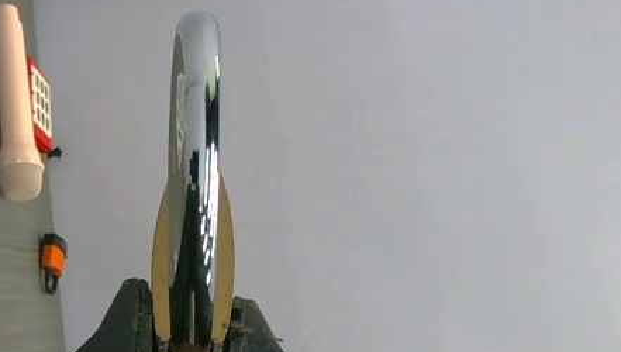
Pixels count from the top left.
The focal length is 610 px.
Tell me how far into the scene the spot at pixel [411, 283] sits, measured from the camera.
~0.835 m

Depth estimate for the spot at pixel [500, 242], please.
~0.854 m

Find the depth of the spot at pixel [154, 30].
~0.885 m

Can you tell me which is farther away, the spot at pixel [10, 96] or the spot at pixel [601, 168]?
The spot at pixel [601, 168]

Where along the depth axis is the spot at pixel [14, 203], counting from the camera?
~0.650 m

depth from camera for the spot at pixel [262, 193]
~0.846 m

how far apart the spot at pixel [14, 203] and the spot at pixel [500, 242]
~0.622 m

